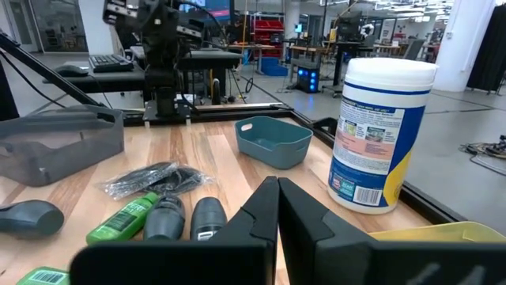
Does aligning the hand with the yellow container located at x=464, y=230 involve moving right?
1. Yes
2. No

1

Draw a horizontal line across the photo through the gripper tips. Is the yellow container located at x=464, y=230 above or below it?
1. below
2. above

1

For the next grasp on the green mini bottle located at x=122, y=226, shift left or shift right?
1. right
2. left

2

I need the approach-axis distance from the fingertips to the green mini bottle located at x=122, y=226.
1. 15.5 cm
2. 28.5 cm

1

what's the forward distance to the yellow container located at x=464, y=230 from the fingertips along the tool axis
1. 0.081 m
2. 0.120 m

2

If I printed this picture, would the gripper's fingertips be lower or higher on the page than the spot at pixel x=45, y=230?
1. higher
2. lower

1

